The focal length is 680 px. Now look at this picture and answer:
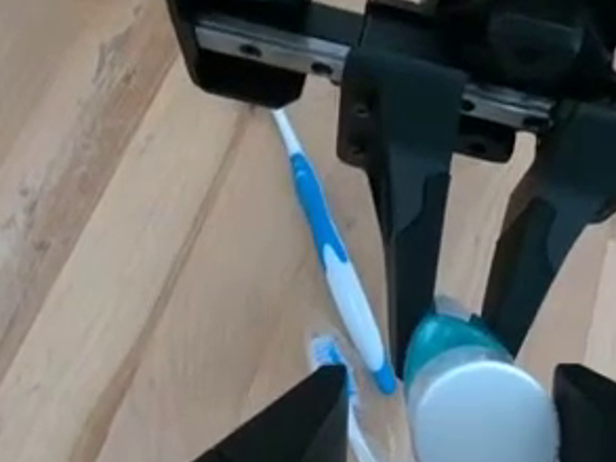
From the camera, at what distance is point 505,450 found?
0.311ft

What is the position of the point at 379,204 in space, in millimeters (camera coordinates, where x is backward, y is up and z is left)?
(-193, 7, -21)

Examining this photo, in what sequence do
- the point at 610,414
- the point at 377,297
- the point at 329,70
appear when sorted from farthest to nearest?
the point at 377,297 > the point at 329,70 > the point at 610,414

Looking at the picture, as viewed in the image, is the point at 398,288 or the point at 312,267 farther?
the point at 312,267

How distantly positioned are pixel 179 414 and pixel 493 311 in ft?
0.537

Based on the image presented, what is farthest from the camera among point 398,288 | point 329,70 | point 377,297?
point 377,297

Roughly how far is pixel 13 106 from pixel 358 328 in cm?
19.1

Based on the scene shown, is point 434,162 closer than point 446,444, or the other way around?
point 446,444

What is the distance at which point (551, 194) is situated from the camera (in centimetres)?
16.4

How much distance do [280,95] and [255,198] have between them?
11.1 centimetres

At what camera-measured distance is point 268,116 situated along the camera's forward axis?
1.125ft

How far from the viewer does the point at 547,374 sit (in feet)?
0.979

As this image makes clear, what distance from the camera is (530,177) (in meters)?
0.179

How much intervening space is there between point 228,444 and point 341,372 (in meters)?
0.027

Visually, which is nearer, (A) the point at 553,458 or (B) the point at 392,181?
(A) the point at 553,458

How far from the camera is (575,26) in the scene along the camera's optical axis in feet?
0.538

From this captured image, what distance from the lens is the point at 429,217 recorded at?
165 millimetres

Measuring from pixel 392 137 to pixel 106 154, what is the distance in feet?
0.644

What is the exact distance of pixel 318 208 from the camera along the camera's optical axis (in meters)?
0.316

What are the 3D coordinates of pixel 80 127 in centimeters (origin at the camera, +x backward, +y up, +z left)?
(-33.3, 4.8, 10.4)

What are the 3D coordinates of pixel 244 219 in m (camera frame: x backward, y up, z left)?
(-0.320, 0.005, 0.028)

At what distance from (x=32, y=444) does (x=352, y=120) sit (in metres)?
0.187

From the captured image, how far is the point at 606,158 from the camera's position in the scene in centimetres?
16.0
